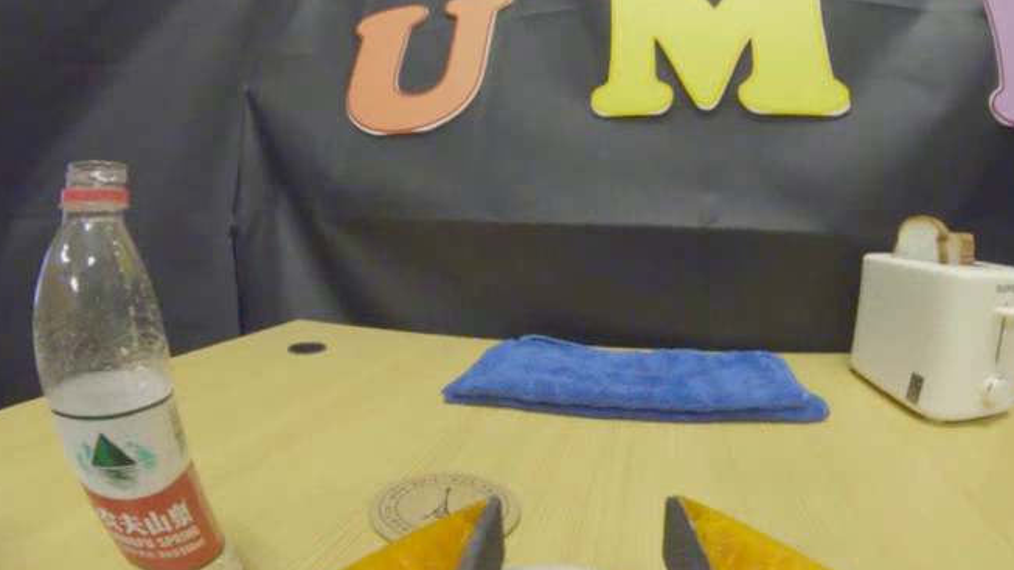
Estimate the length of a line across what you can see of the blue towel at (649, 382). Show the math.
Real size: about 33.8 cm
Endpoints: (467, 370), (811, 393)
Size in pixels = sqrt((811 - 467)^2 + (393 - 370)^2) = 345 px
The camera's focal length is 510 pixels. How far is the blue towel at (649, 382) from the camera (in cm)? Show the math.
Depth = focal length * real size / size in pixels = 510 * 33.8 / 345 = 50.0 cm
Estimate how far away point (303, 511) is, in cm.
26.5
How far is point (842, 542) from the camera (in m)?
0.24
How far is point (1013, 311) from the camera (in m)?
0.35
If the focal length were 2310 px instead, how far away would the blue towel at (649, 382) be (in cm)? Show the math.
Depth = focal length * real size / size in pixels = 2310 * 33.8 / 345 = 226.3 cm
